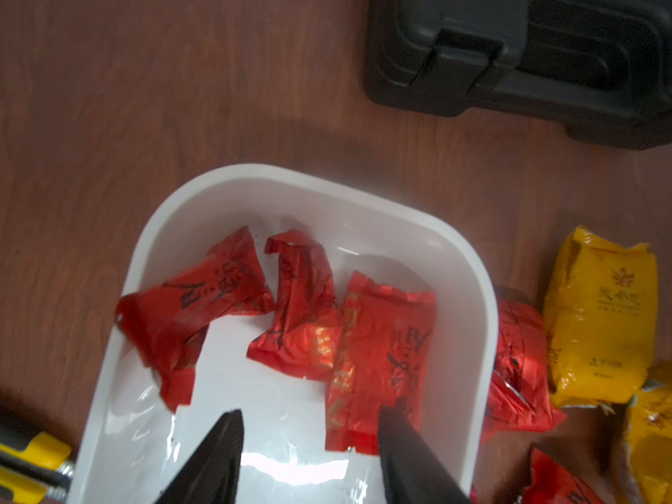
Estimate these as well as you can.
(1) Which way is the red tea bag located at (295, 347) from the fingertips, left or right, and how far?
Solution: Seen from the wrist camera, the red tea bag located at (295, 347) is offset from the fingertips by 10 millimeters to the left.
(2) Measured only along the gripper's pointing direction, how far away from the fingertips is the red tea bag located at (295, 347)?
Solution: The along-axis distance from the fingertips to the red tea bag located at (295, 347) works out to 56 millimeters.
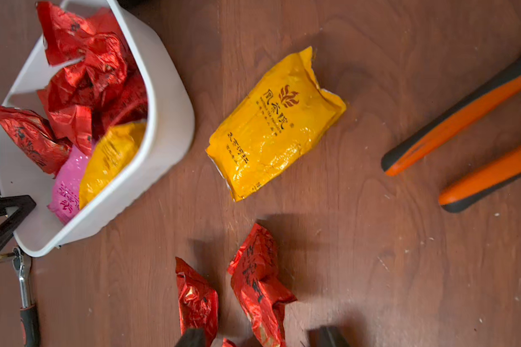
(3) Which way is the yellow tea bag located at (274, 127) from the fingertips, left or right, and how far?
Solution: Seen from the wrist camera, the yellow tea bag located at (274, 127) is offset from the fingertips by 6 millimeters to the right.
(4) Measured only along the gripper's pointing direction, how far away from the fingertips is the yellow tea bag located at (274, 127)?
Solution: The along-axis distance from the fingertips to the yellow tea bag located at (274, 127) works out to 132 millimeters.
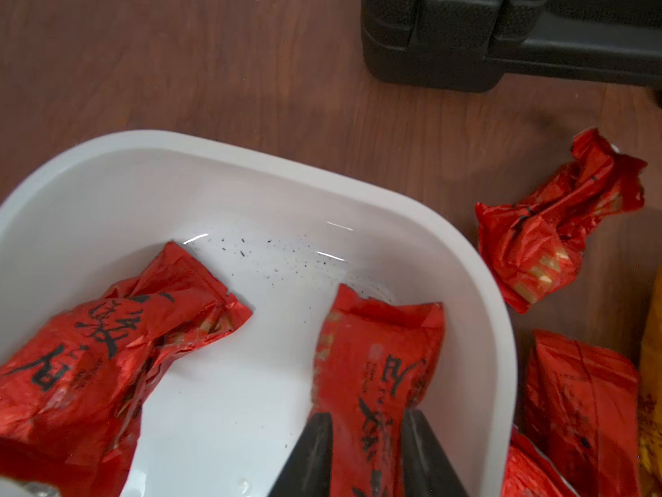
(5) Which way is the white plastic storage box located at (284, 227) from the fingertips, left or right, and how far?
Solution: Seen from the wrist camera, the white plastic storage box located at (284, 227) is offset from the fingertips by 42 millimeters to the left.
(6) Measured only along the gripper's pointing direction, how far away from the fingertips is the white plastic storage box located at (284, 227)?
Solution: The along-axis distance from the fingertips to the white plastic storage box located at (284, 227) works out to 75 millimeters.
